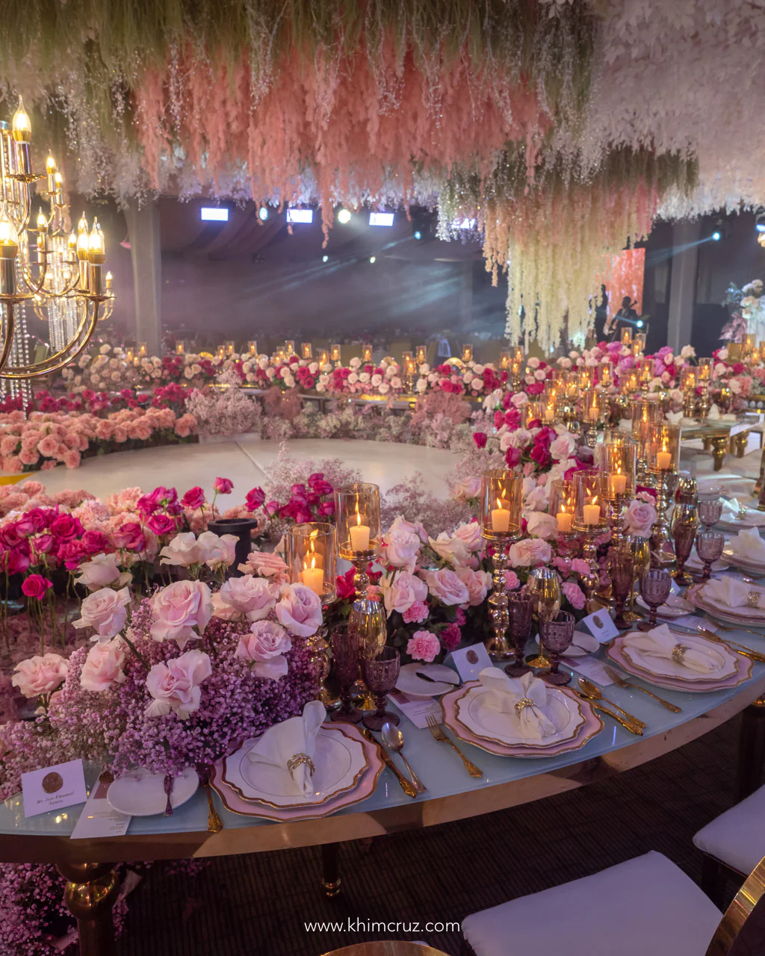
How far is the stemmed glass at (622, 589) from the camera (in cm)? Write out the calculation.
Endpoints: (620, 549), (620, 629)
Real size ≈ 19.6 cm
Apparent size = 629 − 549 = 80 px
Focal length ≈ 700 px
Depth = focal length × real size / apparent size = 700 × 19.6 / 80 = 171.5 cm
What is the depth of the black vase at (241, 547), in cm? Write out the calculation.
Endpoints: (232, 517), (232, 576)
Real size ≈ 17.6 cm
Apparent size = 576 − 517 = 59 px
Depth = focal length × real size / apparent size = 700 × 17.6 / 59 = 208.8 cm
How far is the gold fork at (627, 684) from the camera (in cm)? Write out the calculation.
Endpoints: (603, 667), (680, 712)
Real size ≈ 18.1 cm
Apparent size = √((680 − 603)² + (712 − 667)²) = 89 px
Depth = focal length × real size / apparent size = 700 × 18.1 / 89 = 142.4 cm
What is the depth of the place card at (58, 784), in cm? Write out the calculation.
Endpoints: (22, 796), (84, 780)
Real size ≈ 9.8 cm
Apparent size = √((84 − 22)² + (796 − 780)²) = 64 px
Depth = focal length × real size / apparent size = 700 × 9.8 / 64 = 107.2 cm
